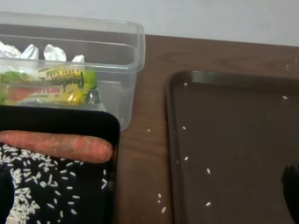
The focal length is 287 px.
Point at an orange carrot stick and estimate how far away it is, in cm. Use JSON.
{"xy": [53, 145], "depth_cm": 29.6}
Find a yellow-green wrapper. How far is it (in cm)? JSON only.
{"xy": [42, 84], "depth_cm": 32.5}
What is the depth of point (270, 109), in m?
0.420
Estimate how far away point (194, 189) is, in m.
0.288
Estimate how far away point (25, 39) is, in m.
0.406
